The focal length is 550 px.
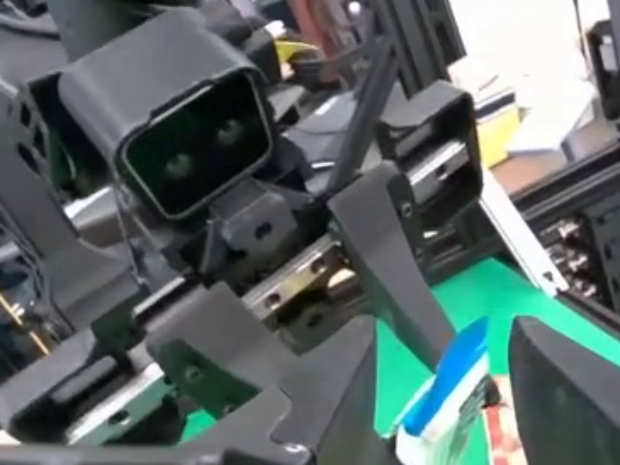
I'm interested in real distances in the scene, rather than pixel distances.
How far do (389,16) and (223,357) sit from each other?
0.378 metres

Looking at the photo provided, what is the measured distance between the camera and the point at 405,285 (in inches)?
6.58

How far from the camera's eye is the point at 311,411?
0.068m

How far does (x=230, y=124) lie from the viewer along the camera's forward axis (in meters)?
0.175

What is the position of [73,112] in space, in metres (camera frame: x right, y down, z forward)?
(-0.067, -0.034, 0.167)

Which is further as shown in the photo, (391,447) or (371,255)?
(371,255)

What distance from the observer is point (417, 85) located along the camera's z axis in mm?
478

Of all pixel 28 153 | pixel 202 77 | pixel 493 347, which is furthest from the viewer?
pixel 493 347

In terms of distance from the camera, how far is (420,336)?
15.9 cm

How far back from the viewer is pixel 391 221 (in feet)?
0.584

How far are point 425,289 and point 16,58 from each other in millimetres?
233

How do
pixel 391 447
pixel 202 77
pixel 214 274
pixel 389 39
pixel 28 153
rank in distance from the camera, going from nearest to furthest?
pixel 391 447
pixel 202 77
pixel 214 274
pixel 28 153
pixel 389 39

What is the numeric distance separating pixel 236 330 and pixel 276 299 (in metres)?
0.035

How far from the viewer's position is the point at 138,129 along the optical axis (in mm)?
154

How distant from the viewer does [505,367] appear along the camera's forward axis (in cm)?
38.3

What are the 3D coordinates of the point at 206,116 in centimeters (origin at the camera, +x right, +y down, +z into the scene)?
(-3.0, -3.4, 16.7)

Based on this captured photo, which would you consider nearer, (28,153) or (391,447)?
(391,447)

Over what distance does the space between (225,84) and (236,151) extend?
2.8 centimetres

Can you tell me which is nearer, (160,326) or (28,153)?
(160,326)

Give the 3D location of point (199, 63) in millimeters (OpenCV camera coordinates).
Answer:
(-30, -47, 161)

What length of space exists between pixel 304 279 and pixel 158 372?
0.057 metres

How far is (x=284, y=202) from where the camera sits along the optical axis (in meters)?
0.188

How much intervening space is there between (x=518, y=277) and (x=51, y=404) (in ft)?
1.340
